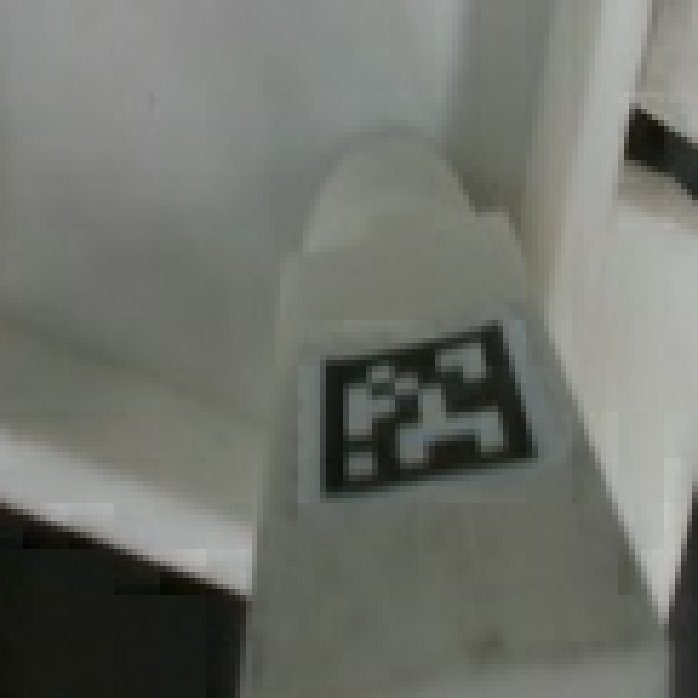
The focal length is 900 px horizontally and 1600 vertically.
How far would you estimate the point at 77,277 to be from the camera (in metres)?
0.155

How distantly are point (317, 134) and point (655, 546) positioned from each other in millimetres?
65

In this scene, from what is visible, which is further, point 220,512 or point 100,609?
point 100,609

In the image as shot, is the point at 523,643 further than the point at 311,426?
No

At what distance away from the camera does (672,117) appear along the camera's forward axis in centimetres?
12.7

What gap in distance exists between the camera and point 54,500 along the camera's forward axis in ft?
0.451

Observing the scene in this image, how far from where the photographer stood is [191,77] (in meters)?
0.150

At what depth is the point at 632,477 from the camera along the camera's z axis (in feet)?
0.442

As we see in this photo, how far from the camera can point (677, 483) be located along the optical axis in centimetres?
13.5

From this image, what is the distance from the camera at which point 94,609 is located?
0.170 meters

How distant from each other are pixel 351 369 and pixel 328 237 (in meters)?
0.053

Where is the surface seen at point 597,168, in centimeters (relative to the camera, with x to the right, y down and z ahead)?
(3.5, -1.4, 12.7)

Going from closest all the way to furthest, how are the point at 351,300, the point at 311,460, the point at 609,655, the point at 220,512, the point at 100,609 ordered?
1. the point at 609,655
2. the point at 311,460
3. the point at 351,300
4. the point at 220,512
5. the point at 100,609

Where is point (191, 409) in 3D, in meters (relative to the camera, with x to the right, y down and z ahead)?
(-0.028, 0.006, 0.159)

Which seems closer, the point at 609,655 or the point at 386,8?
the point at 609,655

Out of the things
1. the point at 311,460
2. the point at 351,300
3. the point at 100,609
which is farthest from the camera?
the point at 100,609

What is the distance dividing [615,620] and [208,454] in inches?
3.95

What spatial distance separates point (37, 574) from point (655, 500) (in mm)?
109

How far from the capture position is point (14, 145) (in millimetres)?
151

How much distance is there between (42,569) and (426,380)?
0.330 feet

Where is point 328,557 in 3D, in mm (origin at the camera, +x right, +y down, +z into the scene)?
(-2, 10, 78)

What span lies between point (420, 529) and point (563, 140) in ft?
0.215

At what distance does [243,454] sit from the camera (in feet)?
0.522
